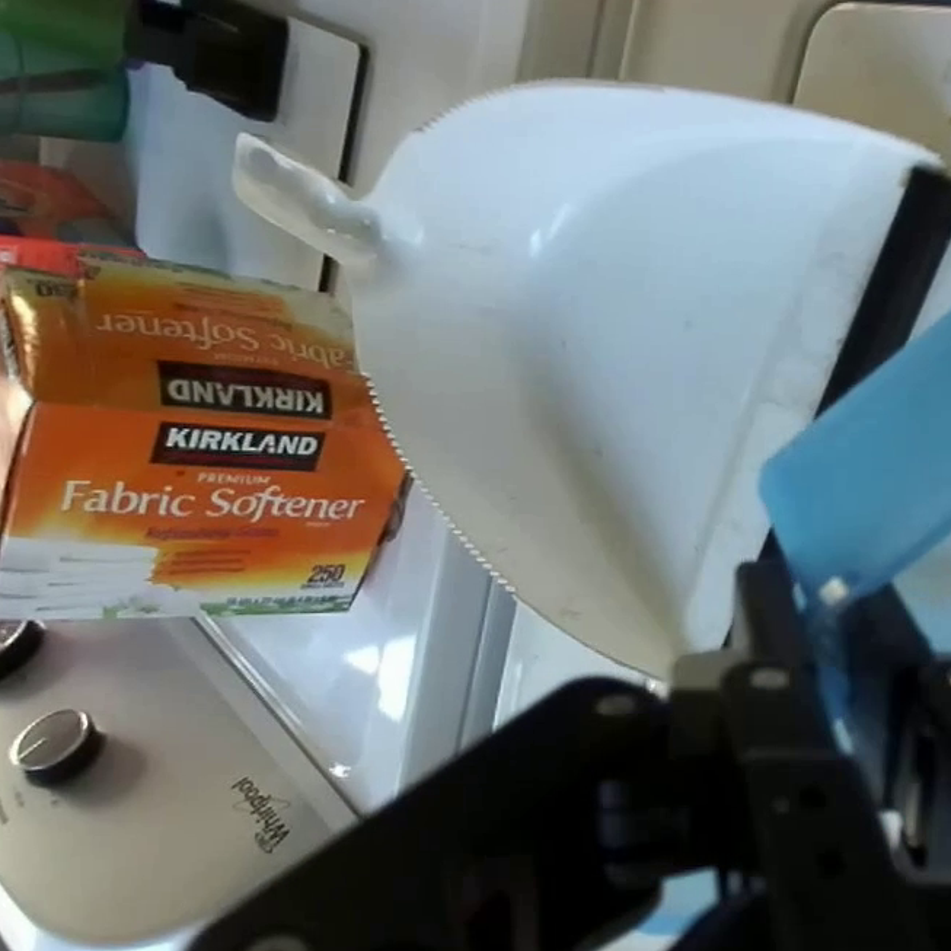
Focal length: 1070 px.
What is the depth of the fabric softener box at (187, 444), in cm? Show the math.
Physical size ~ 17.2 cm
Edges: (185, 267), (190, 616)
Apparent size = sqrt((190 - 185)**2 + (616 - 267)**2) = 349 px
Distance = focal length * physical size / apparent size = 1070 * 17.2 / 349 = 52.7 cm
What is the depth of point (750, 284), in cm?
38.1
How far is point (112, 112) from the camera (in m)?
0.828
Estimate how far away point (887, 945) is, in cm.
7.7
